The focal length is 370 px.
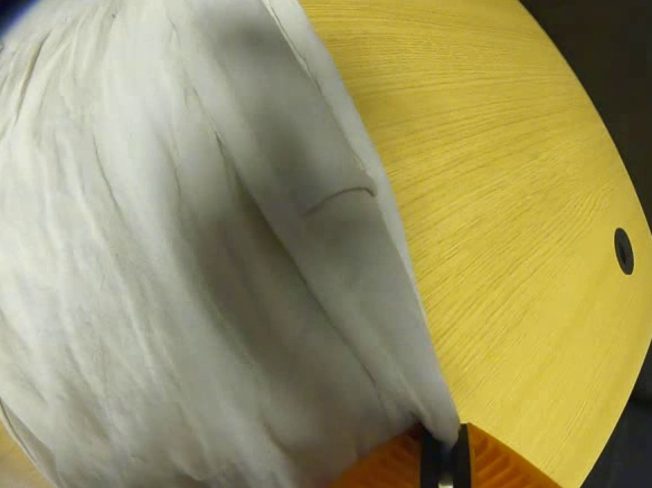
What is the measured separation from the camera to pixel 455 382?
0.449 ft

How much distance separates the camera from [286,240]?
12.7 cm

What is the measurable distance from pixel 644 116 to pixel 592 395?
347 mm

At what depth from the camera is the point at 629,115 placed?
27.3cm

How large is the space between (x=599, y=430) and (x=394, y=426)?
198mm

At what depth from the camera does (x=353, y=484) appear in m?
0.089

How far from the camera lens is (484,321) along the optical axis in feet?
0.506

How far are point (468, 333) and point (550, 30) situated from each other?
431 mm

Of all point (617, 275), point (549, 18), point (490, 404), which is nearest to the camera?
point (490, 404)

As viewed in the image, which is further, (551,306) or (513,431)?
(551,306)

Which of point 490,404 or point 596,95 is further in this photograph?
point 596,95

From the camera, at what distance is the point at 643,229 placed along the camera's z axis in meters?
0.296

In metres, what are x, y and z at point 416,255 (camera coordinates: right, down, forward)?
(0.039, 0.005, 0.150)

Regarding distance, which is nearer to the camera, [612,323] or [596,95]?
[612,323]

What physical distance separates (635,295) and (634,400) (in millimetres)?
242

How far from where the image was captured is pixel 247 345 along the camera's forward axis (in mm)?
116

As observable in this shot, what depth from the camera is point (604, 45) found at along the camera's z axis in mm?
249

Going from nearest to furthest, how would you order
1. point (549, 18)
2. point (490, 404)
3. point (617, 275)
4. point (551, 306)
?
point (490, 404), point (551, 306), point (617, 275), point (549, 18)

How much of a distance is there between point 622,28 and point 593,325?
0.362 meters

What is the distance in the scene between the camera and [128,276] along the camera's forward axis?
0.104 meters

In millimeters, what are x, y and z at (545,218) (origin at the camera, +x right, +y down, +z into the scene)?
(138, -22, 197)

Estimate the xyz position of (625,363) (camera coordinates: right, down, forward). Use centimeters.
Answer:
(25.2, 11.7, 21.0)

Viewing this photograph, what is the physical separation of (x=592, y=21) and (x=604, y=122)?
0.150 m
